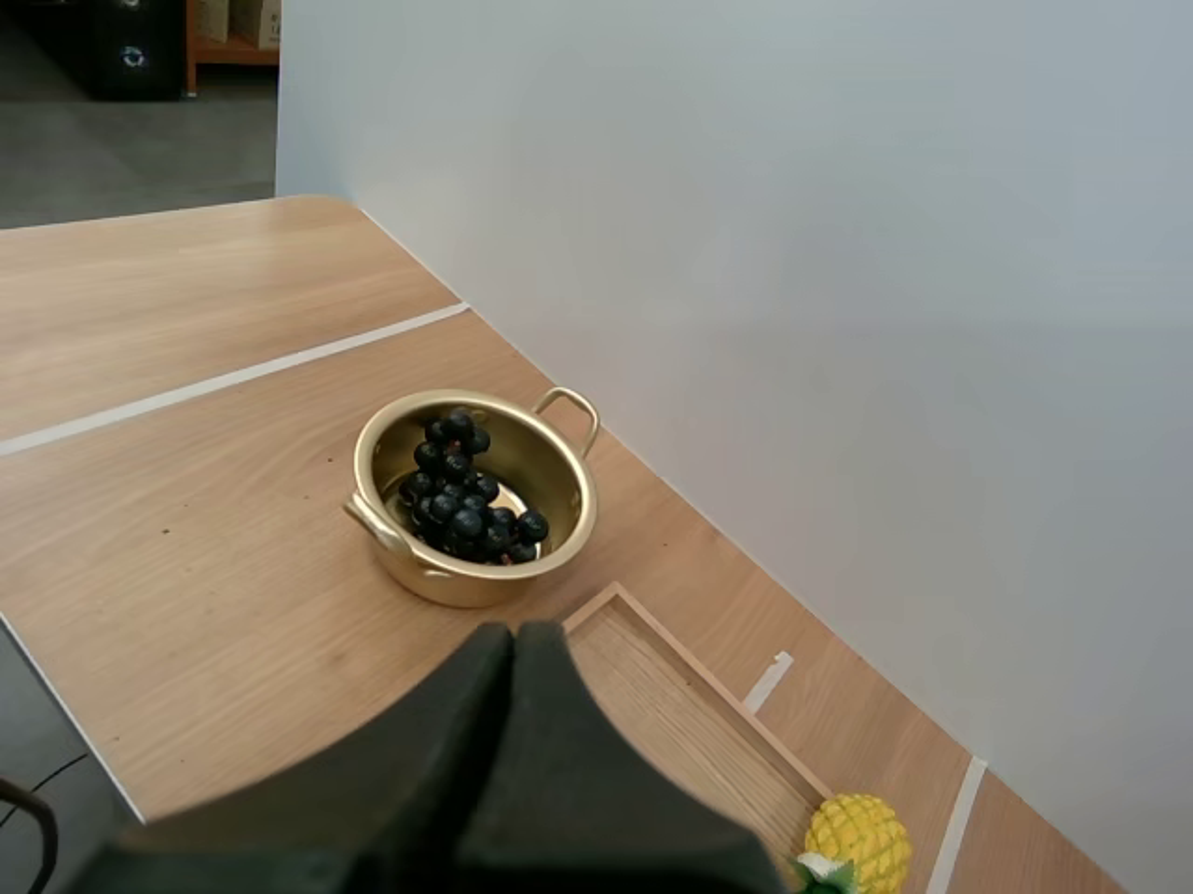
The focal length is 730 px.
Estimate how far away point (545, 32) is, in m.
0.566
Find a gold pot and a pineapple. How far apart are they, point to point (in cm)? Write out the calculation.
Gold pot: at (541, 470), depth ~ 55.4 cm
Pineapple: at (860, 848), depth ~ 40.4 cm
Gap in the image plane ~ 28.5 cm
Depth gap = 55.4 - 40.4 = 15.0 cm
Total distance = sqrt(gap in the image plane**2 + depth gap**2) = sqrt(28.5**2 + 15.0**2) = 32.2 cm
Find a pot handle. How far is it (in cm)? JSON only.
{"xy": [556, 392], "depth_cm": 55.6}
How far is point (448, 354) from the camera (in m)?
0.676
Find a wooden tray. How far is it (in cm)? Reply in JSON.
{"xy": [673, 712], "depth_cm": 48.6}
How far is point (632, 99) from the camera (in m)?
0.542
